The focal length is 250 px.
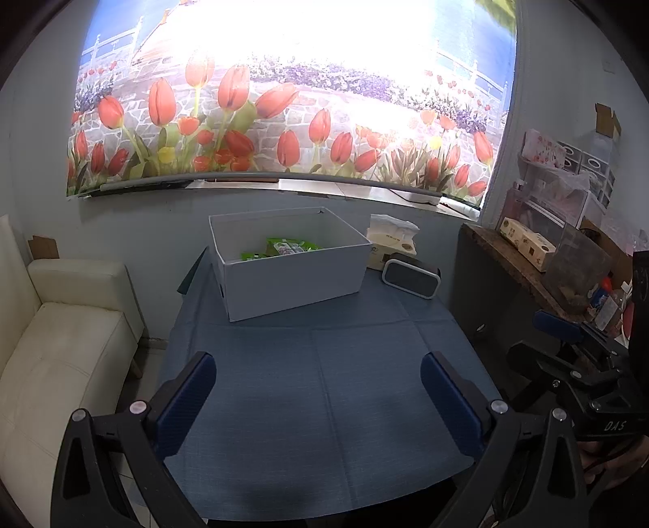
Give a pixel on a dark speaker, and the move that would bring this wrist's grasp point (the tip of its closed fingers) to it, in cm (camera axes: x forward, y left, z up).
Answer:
(412, 278), offset (42.1, -21.1, 4.0)

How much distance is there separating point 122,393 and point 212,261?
2.630 ft

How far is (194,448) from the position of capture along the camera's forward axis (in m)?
0.229

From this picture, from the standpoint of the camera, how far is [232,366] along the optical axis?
0.341 metres

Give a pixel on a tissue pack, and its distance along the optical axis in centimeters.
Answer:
(392, 244), 59.3 centimeters

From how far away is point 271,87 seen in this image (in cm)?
47.1

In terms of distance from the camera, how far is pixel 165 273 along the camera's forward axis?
2.461 feet

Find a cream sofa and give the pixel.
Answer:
(61,345)

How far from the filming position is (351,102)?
1.745ft

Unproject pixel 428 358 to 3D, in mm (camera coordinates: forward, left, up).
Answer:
(103, -49, -35)

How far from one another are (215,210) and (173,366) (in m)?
0.491

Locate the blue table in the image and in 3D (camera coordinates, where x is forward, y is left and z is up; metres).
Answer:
[316, 386], at (0.340, 0.006, -0.152)

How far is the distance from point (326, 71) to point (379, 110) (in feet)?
0.603

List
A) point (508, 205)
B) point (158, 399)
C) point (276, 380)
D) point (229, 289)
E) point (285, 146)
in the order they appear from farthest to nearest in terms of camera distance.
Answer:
point (508, 205), point (285, 146), point (229, 289), point (276, 380), point (158, 399)

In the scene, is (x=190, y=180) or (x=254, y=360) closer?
(x=254, y=360)

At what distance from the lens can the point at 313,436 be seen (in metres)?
0.277

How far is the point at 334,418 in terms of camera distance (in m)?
0.302

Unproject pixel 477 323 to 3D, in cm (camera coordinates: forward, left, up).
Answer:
(120.7, -88.9, -24.0)

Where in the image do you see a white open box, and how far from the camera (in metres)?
(292, 276), 0.423 metres

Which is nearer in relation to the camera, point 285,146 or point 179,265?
point 285,146

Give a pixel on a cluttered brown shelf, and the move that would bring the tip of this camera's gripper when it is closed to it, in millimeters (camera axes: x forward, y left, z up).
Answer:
(527,268), offset (444, -637, 73)

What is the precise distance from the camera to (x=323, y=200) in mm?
702

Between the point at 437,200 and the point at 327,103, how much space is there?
1.774 ft
